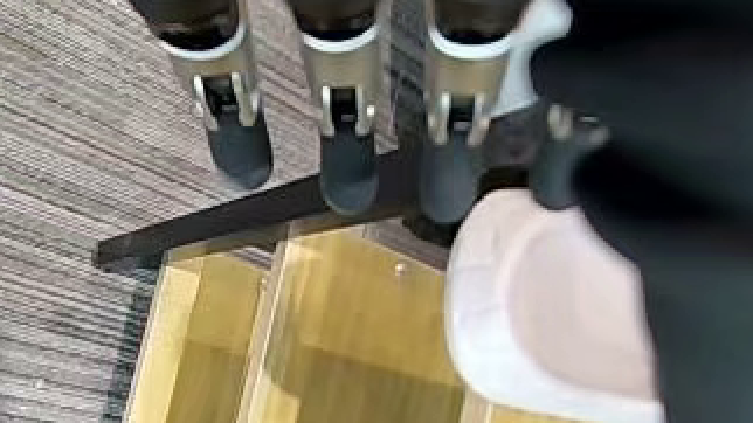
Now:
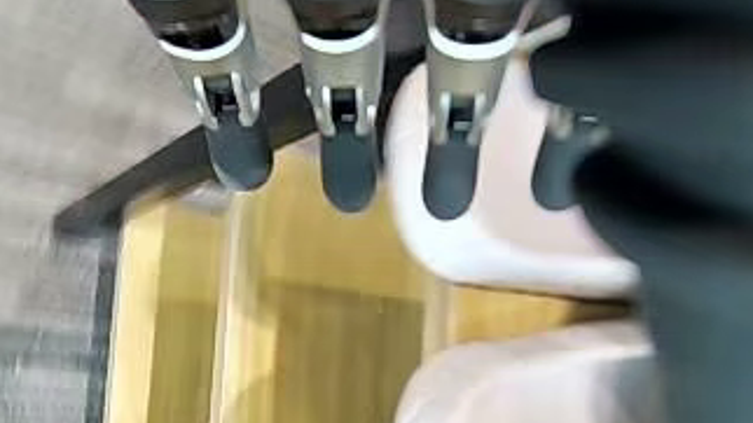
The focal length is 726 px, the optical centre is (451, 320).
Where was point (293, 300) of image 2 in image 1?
[322, 365]
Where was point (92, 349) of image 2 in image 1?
[114, 374]
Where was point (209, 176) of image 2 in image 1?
[258, 240]
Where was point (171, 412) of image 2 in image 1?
out of view
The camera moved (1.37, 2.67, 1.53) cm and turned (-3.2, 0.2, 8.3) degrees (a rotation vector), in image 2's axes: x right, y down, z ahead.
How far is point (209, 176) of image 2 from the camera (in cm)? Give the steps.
In image 1: (258, 240)
Lens distortion: small
With the camera's turn undone = (258, 240) rotated by (3.2, -0.2, -8.3) degrees = (241, 228)
Parallax in y = 228 - 176 = 52 px
Pixels from centre = 228 - 320 = -92 px
Depth = (focal length * move down - pixels from centre * move ahead) / parallax = (726 * 2.67 - (-92) * 1.53) / 52 = (1938.42 - (-140.76)) / 52 = 2079.18 / 52 = 40.0 cm
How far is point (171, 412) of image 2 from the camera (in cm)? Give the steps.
In image 1: out of view, so can't triangulate
Depth: about 54.8 cm
